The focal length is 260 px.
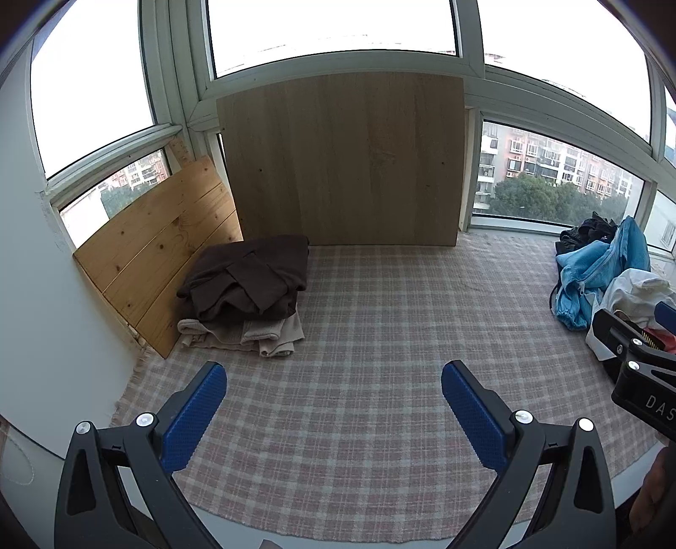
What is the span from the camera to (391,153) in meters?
0.50

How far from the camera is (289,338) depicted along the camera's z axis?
42.0cm

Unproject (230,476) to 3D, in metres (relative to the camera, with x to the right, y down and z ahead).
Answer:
(-0.143, 0.262, 0.261)

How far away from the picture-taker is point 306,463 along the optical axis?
0.910 feet

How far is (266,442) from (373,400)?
0.16m

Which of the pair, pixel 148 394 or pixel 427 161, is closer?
pixel 148 394

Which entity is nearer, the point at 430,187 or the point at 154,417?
the point at 154,417

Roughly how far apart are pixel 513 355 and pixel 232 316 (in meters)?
0.48

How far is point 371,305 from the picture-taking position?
47.9 centimetres

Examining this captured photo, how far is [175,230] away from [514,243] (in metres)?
0.84

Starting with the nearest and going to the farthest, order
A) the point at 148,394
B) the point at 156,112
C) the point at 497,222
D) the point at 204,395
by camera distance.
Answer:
the point at 204,395 < the point at 148,394 < the point at 156,112 < the point at 497,222

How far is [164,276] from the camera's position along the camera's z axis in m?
0.44

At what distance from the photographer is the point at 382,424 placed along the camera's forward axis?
31.0 centimetres

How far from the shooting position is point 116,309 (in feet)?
1.07

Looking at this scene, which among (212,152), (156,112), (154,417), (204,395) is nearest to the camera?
(154,417)

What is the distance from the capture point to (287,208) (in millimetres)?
604

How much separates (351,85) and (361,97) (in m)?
0.03

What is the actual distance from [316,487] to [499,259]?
23.58 inches

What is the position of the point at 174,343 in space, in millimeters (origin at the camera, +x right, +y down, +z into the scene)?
(-324, 121, 444)

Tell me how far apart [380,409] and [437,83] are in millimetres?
609

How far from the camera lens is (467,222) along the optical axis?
0.64 m

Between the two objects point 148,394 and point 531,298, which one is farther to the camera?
point 531,298

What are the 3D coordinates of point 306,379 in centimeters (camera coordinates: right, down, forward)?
(-4.5, 14.5, 37.7)
